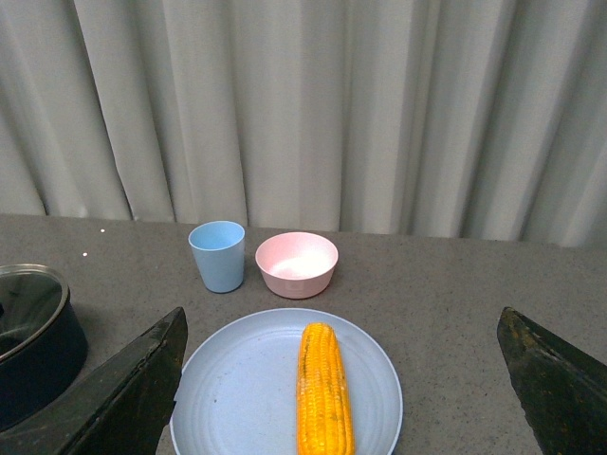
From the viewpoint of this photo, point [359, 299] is 21 inches away.
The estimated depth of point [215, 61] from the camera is 22 inches.
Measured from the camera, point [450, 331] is 19 inches away.
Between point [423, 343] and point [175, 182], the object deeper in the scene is point [175, 182].
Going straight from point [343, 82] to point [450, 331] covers 16 inches.
